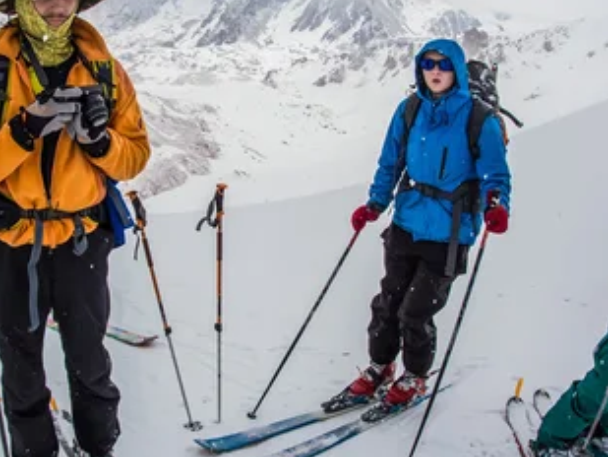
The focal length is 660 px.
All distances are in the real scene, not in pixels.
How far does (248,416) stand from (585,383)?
2750mm

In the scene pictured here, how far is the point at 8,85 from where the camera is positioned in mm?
3413

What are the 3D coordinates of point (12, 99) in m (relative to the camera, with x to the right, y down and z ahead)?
(-1.49, -0.66, 3.42)

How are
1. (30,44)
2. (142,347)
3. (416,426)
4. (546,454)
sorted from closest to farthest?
(30,44) < (546,454) < (416,426) < (142,347)

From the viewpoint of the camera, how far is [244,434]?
517cm

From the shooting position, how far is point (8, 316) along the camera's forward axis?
12.1ft

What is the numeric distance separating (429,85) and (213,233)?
25.9 ft

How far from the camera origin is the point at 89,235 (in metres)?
3.79

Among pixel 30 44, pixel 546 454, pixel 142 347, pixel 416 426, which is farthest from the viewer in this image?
pixel 142 347

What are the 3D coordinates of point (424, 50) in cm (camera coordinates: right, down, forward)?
(93, -137, 510)

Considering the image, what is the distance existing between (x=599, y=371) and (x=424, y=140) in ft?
6.83

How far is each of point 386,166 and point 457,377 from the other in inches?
94.3

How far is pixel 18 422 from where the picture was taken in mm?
3899

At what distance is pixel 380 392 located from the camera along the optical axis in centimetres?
587

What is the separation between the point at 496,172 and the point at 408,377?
197cm

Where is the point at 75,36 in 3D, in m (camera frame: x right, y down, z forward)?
(-1.23, -1.04, 3.63)

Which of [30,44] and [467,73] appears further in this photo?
[467,73]

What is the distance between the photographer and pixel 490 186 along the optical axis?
4860 mm

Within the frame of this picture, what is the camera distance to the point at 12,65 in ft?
11.3

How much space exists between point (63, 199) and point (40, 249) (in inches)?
11.4

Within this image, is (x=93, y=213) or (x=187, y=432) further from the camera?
(x=187, y=432)

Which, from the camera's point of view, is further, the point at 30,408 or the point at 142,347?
the point at 142,347

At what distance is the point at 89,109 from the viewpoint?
3.30 metres
